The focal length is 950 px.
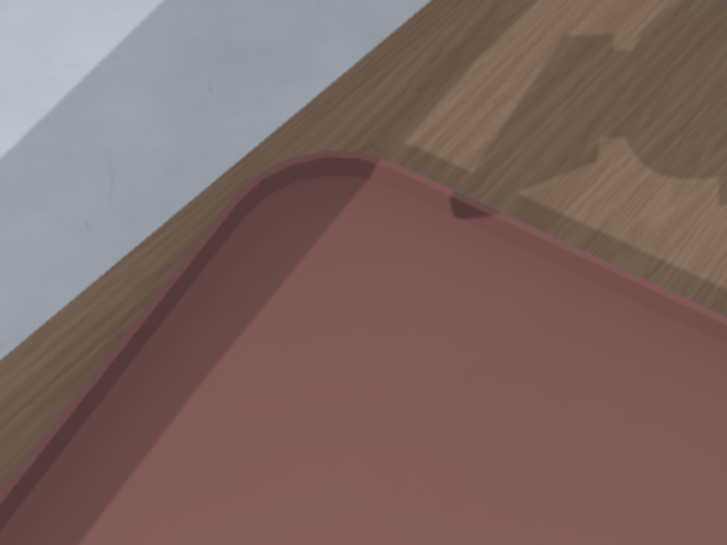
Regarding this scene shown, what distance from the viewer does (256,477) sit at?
266 mm

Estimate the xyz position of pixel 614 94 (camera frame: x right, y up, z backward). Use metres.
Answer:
(0.092, 0.065, -0.336)

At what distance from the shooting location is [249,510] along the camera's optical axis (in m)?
0.26

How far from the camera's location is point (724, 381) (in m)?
0.28

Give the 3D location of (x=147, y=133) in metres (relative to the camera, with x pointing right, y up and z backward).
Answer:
(-0.072, 0.047, -0.328)

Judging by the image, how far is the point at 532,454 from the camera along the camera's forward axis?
0.27 metres

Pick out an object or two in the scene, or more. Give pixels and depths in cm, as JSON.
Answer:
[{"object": "tray", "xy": [401, 487], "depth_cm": 26.4}]

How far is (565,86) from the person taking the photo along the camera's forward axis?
0.34 meters

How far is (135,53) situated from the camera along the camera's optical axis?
34.6cm

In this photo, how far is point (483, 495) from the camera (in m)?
0.26

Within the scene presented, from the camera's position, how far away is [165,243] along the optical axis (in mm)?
306
